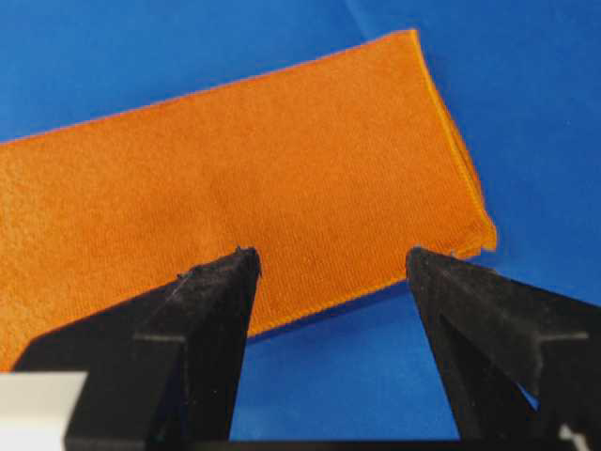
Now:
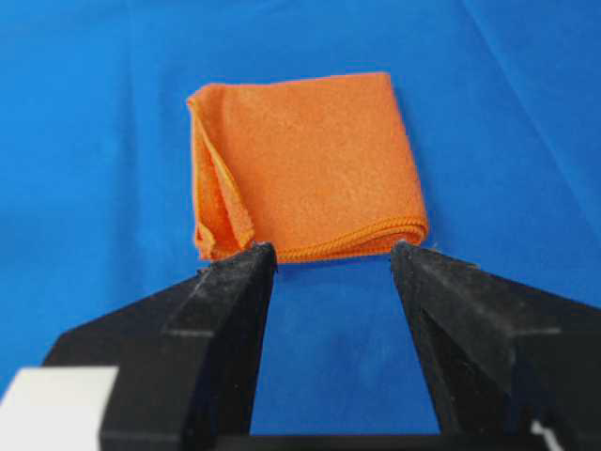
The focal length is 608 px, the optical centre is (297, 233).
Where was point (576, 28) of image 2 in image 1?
out of view
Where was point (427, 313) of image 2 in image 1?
on the gripper
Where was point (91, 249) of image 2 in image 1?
out of view
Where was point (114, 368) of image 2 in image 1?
on the gripper
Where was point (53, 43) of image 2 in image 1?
out of view
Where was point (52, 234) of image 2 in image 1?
out of view
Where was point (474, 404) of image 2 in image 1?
on the gripper
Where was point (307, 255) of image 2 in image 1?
hidden
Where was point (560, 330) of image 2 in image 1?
on the gripper
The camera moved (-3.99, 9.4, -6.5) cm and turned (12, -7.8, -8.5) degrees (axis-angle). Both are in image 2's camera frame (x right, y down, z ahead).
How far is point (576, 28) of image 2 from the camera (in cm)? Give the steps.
Same point in image 1: out of view, so can't triangulate
Estimated depth ≈ 47.4 cm
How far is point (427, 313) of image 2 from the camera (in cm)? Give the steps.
Same point in image 1: it moves with the camera, so can't triangulate
Estimated depth ≈ 12.8 cm
